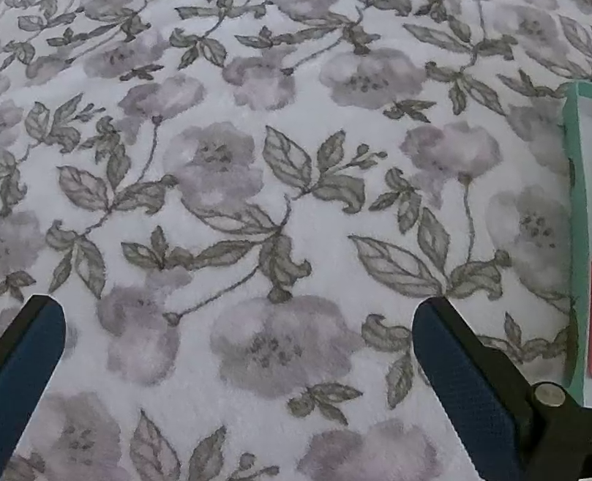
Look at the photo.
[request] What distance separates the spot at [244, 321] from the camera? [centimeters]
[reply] 25 centimeters
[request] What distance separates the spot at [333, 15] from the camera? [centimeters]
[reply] 35 centimeters
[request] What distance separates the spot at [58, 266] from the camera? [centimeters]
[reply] 27 centimeters
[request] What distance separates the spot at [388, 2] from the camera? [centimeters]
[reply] 35 centimeters
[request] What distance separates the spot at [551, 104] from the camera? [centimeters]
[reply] 30 centimeters
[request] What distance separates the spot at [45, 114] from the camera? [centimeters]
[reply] 33 centimeters
